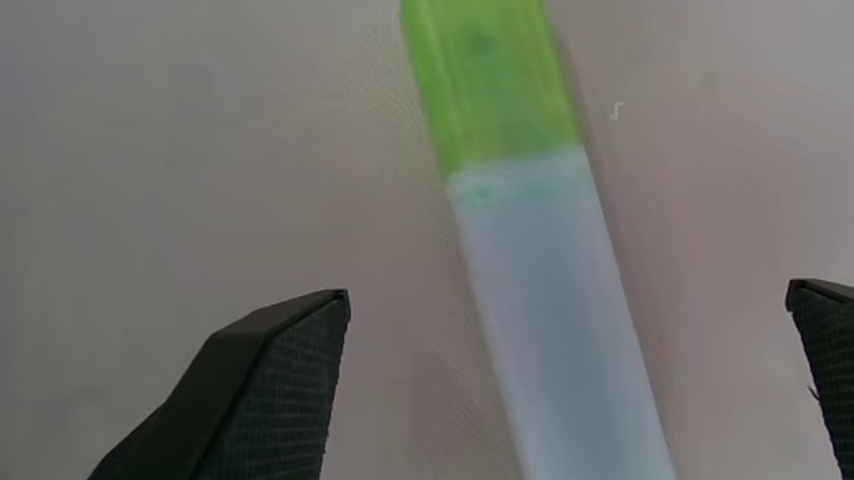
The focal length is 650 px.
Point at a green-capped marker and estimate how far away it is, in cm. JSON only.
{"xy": [494, 91], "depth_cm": 12.0}
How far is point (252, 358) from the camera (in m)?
0.07
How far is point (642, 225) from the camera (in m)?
0.13
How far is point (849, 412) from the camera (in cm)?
8.5
